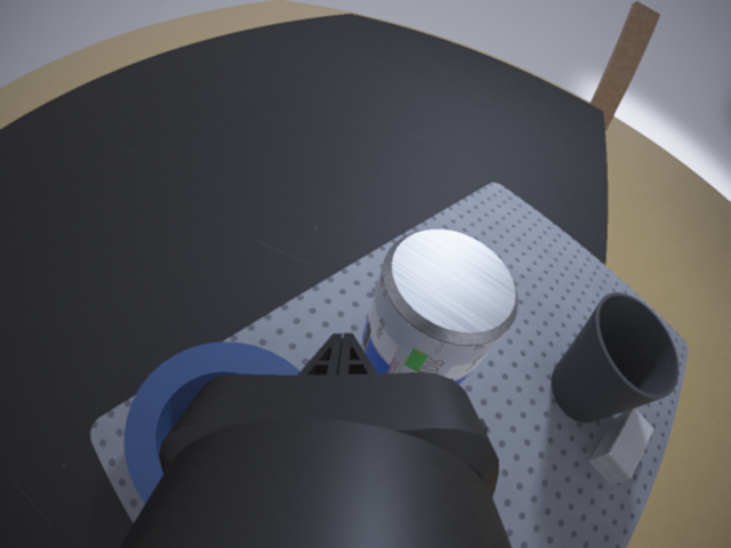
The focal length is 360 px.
1. Tell me the distance between the camera and the cup at (631, 349).
Options: 0.247 meters | 0.373 meters | 0.562 meters | 0.848 meters
0.247 meters
2. Give the depth of the block at (621, 446) relative to the camera.
Options: 0.208 meters | 0.020 meters | 0.096 meters | 0.044 meters
0.208 meters
3. How much distance separates the camera from the can at (439, 306)?
Options: 0.271 meters | 0.163 meters
0.163 meters
4. From the camera, how far is the spot at (528, 95)?
Options: 0.244 meters | 0.779 meters | 0.436 meters | 1.393 meters
0.779 meters
5. If you stretched a string from the can at (439, 306) straight to the cup at (631, 349), how long would it be?
Options: 0.373 meters | 0.072 meters | 0.215 meters | 0.124 meters
0.215 meters
6. Does the spot at (62, 512) or the spot at (198, 176) sit farther from the camera?
Options: the spot at (198, 176) | the spot at (62, 512)
the spot at (198, 176)
